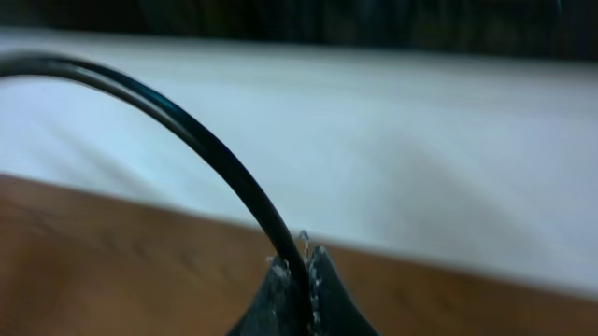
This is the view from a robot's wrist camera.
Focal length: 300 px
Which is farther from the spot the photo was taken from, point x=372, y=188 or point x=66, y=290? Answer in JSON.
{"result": "point x=66, y=290"}

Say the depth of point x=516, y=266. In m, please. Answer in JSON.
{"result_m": 0.541}

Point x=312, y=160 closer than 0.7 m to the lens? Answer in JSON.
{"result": true}

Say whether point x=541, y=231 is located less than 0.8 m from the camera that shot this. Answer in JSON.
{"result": true}

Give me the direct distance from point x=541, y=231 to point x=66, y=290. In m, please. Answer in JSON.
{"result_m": 0.853}

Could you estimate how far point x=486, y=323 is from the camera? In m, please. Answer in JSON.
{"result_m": 0.504}

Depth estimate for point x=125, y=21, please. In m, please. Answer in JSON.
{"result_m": 0.479}

